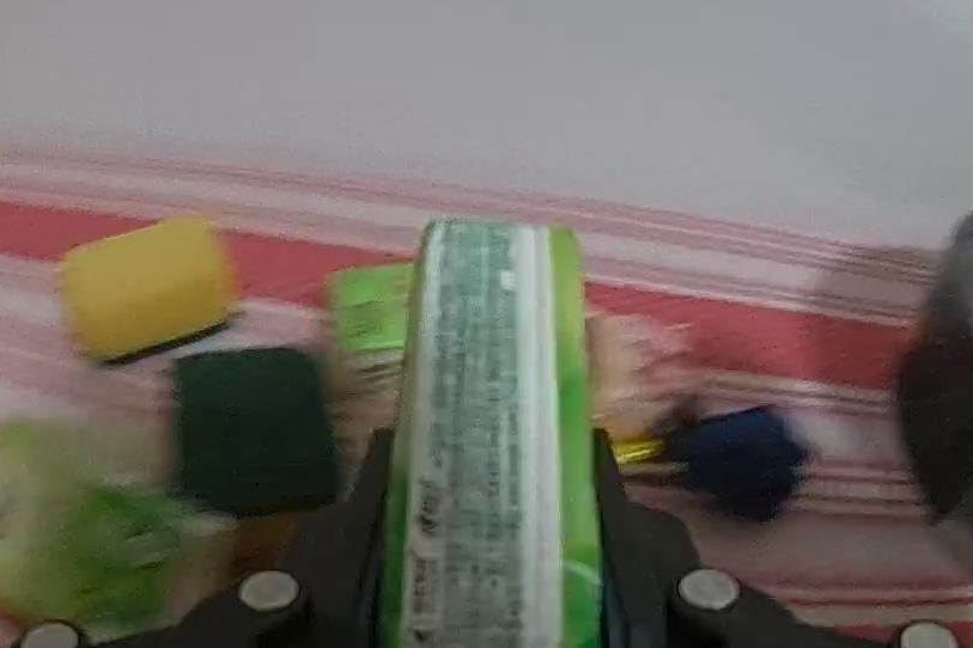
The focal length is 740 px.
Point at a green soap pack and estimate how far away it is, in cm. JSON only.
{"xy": [492, 569], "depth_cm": 7.8}
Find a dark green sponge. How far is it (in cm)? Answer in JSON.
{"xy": [253, 419], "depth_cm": 21.6}
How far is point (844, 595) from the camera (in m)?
0.209
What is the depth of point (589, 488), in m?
0.088
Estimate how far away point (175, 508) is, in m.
0.162
